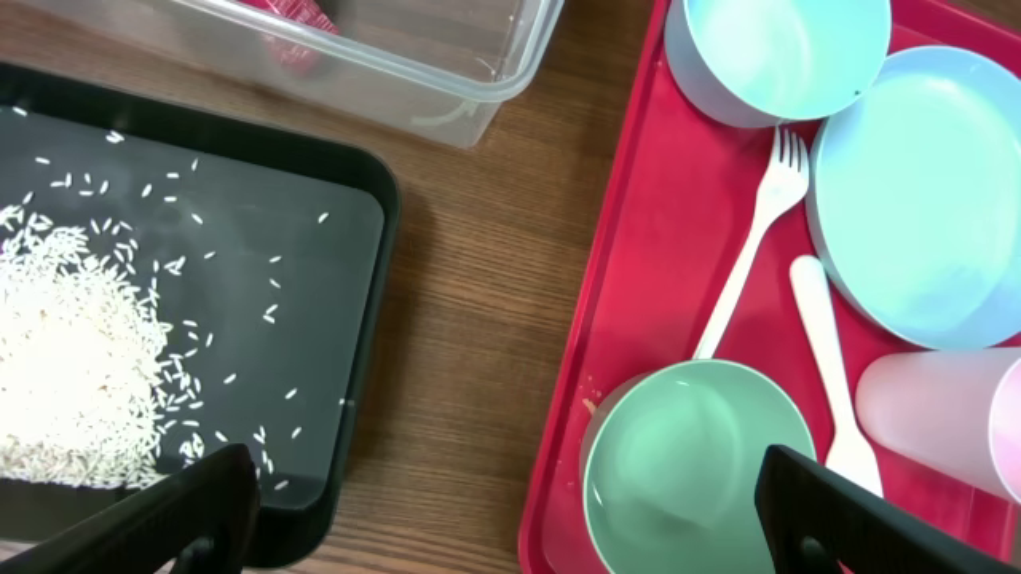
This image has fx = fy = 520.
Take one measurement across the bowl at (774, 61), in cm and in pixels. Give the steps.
Actual size: about 10.8 cm
Edge pixels: (669, 63), (881, 63)
Size in pixels = 881 - 669 = 212 px
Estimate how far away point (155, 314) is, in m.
0.248
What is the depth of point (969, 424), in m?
0.236
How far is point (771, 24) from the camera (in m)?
0.311
